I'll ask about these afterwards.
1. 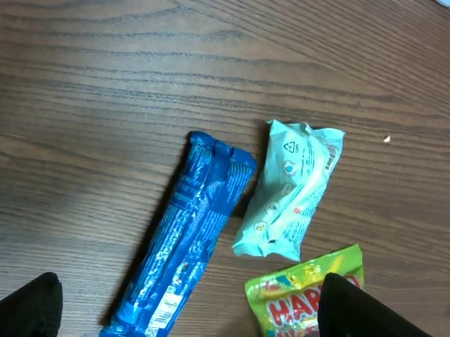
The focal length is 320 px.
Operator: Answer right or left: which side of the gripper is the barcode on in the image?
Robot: Right
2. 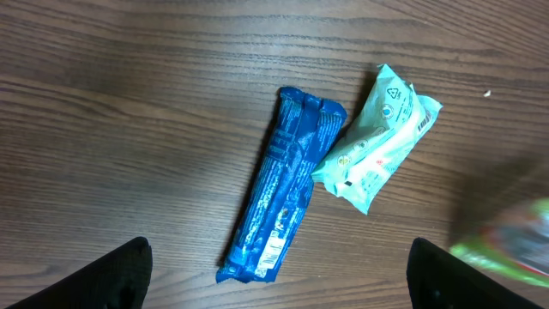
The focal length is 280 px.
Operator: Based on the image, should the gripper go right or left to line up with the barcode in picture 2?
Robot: Right
